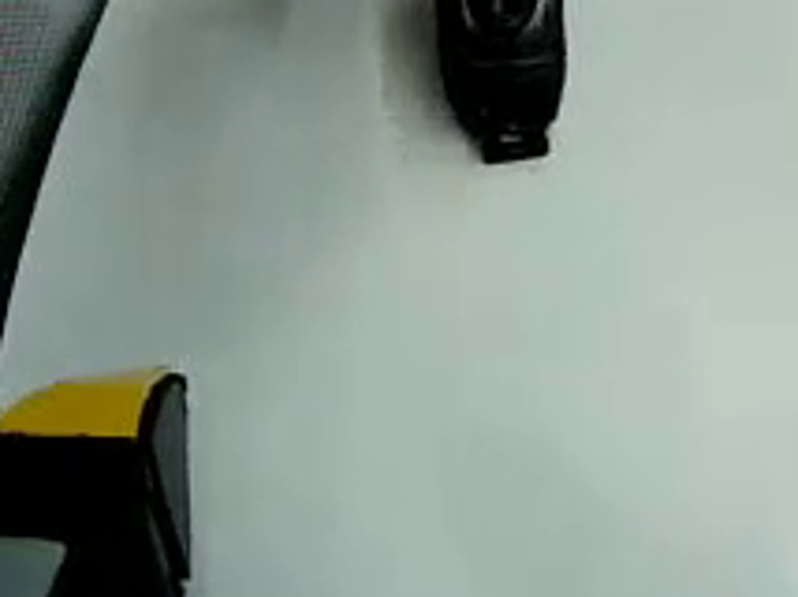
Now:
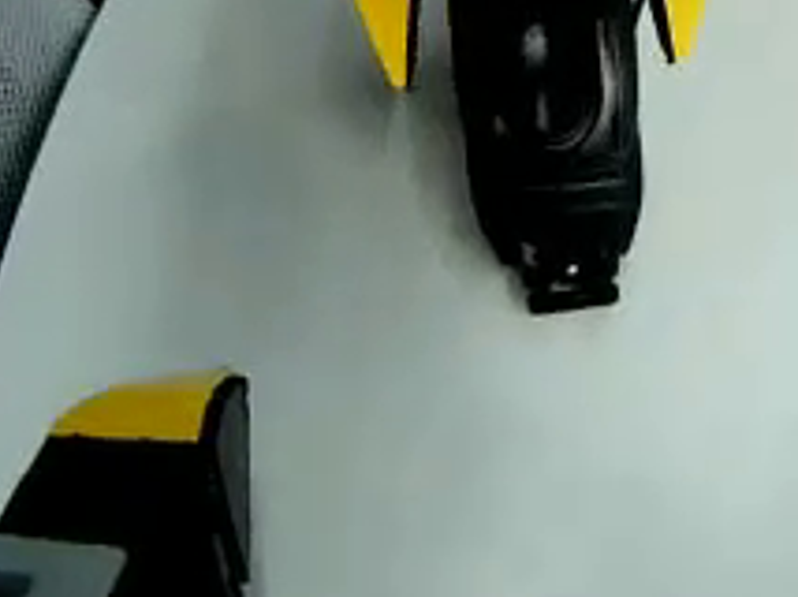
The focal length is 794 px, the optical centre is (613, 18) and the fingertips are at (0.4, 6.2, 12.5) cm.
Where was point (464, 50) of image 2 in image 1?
out of view
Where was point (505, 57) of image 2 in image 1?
out of view
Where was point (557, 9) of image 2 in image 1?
out of view
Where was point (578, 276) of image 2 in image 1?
[520, 132]
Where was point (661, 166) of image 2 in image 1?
[581, 69]
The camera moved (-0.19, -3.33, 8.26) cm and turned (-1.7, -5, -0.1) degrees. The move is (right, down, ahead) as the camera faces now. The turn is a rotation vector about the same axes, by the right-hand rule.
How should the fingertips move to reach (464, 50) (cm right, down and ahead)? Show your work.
In image 1: out of view, so can't triangulate
Depth by eye ≈ 18.0 cm
Right of the camera = (x - centre x) * depth / focal length = (464 - 613) * 18.0 / 794 = -3.4 cm
Down from the camera = (y - centre y) * depth / focal length = (50 - 18) * 18.0 / 794 = 0.7 cm
From the fingertips = (right, down, depth) - fingertips = (-3.4, 0.7, 18.0) - (0.4, 6.2, 12.5) = (-3.8, -5.5, 5.5) cm
Between the fingers? no
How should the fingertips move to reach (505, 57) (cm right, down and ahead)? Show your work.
In image 1: out of view, so can't triangulate
Depth by eye ≈ 17.4 cm
Right of the camera = (x - centre x) * depth / focal length = (505 - 613) * 17.4 / 794 = -2.4 cm
Down from the camera = (y - centre y) * depth / focal length = (57 - 18) * 17.4 / 794 = 0.9 cm
From the fingertips = (right, down, depth) - fingertips = (-2.4, 0.9, 17.4) - (0.4, 6.2, 12.5) = (-2.8, -5.3, 4.9) cm
Between the fingers? no
